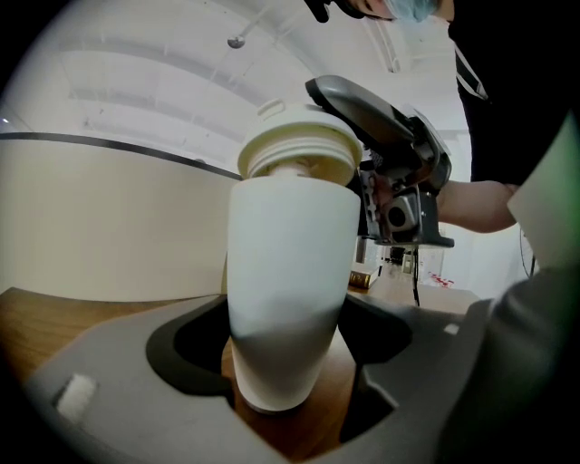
Q1. Estimate depth: the white tapered plastic bottle at (x=291, y=271). (in mm) Leave out the unit.
A1. 51

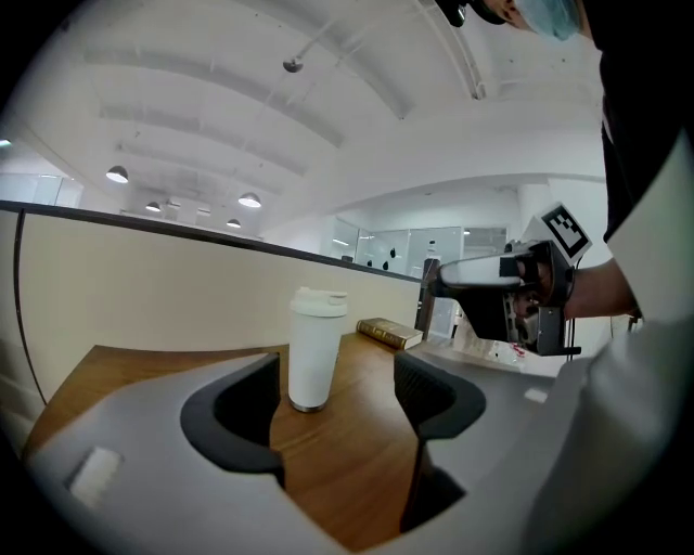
Q2. Estimate depth: point (x=455, y=314). (in mm) Leave out the unit.
A2. 3284

